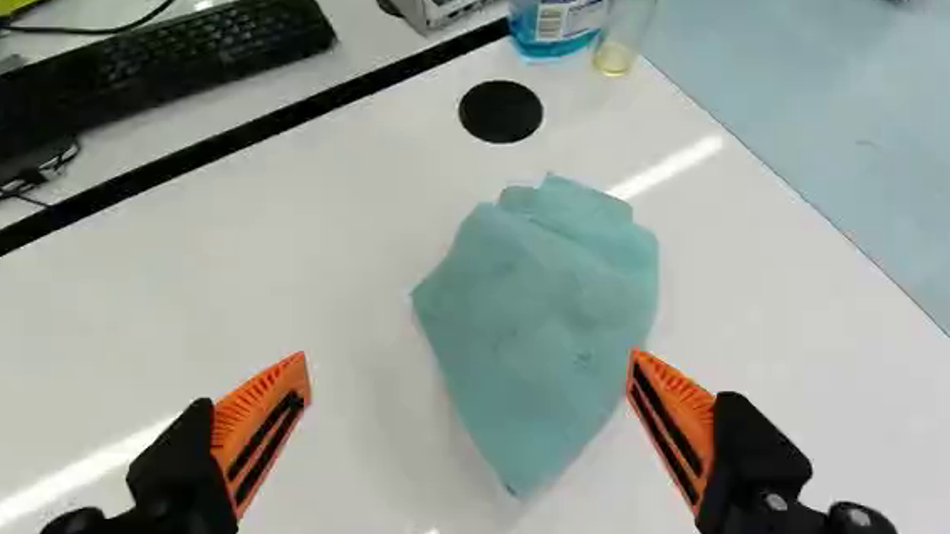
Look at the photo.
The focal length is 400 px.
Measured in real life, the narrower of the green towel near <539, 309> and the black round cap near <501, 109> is the black round cap.
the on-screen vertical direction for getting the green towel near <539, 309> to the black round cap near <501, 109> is up
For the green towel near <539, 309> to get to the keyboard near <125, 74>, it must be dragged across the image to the left.
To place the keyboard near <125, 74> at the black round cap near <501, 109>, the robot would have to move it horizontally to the right in the image.
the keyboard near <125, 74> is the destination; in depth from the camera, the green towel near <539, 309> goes farther
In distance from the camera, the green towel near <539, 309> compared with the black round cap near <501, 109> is closer.
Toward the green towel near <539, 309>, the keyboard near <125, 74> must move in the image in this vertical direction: down.
